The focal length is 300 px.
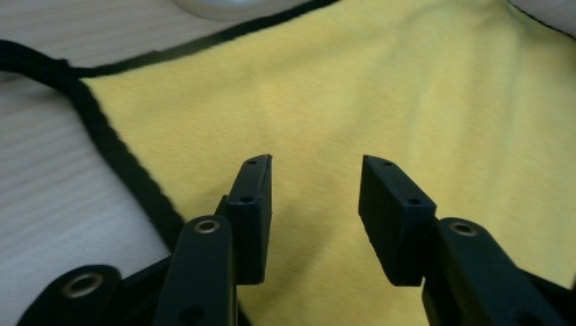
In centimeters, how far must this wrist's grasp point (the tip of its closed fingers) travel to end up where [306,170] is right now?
3.5

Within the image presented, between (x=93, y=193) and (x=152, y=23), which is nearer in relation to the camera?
(x=93, y=193)

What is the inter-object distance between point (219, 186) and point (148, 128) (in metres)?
0.045

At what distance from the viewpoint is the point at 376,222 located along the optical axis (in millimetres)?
88

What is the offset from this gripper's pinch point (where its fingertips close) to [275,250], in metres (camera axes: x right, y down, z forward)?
(-0.015, 0.031, 0.015)

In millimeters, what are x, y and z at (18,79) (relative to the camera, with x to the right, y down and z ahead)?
(-128, -40, 139)

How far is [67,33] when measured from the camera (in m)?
0.160

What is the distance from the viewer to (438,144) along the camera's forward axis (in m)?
0.178

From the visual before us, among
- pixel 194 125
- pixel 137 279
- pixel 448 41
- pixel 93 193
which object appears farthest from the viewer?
pixel 448 41

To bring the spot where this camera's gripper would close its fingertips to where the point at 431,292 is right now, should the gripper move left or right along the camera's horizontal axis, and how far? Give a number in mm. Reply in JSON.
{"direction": "right", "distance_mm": 24}

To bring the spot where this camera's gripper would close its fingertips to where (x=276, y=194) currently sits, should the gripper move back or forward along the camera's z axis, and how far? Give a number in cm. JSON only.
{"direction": "forward", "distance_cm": 2.7}

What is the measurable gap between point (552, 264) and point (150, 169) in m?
0.210

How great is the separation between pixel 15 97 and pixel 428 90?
23.3cm

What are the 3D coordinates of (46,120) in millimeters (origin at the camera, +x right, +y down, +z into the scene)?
(-109, -19, 132)

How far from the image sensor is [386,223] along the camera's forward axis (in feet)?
0.265

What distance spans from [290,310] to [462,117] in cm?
16.5

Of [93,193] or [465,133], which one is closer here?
[93,193]

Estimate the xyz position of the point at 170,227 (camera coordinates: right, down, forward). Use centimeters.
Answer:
(-4.9, 2.7, 12.3)

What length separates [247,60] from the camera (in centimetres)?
17.9

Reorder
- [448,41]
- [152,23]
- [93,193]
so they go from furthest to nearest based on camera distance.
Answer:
[448,41] > [152,23] > [93,193]

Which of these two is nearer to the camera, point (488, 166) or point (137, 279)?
point (137, 279)

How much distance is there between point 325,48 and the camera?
20.2cm

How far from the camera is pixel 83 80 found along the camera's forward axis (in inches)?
5.75

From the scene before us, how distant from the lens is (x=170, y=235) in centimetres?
12.1

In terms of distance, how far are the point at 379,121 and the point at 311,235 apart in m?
0.084

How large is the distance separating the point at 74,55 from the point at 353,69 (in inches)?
6.38

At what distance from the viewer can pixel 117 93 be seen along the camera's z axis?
0.147 m
